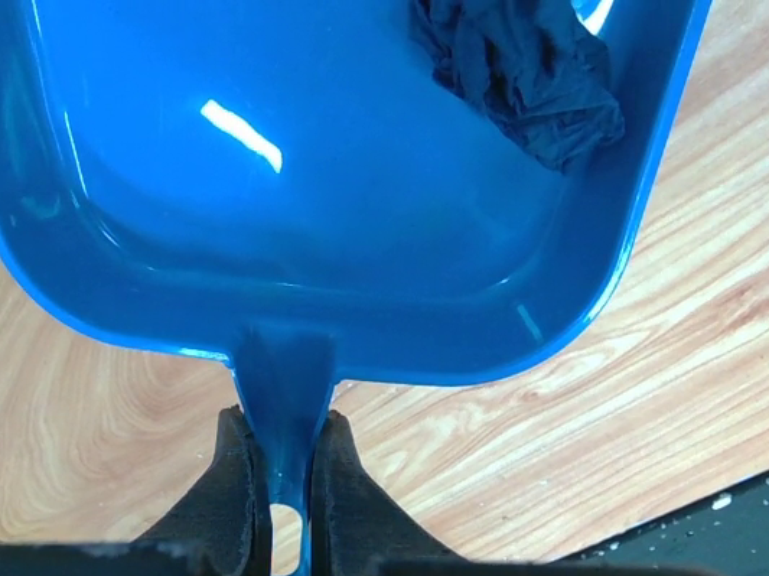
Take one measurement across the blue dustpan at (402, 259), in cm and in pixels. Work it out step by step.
Real span ≈ 11.2 cm
Edges: (3, 259), (626, 259)
Apparent span = 626 - 3 = 623 px
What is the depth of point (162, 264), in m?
0.134
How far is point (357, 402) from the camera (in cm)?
23.6
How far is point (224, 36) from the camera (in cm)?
11.3
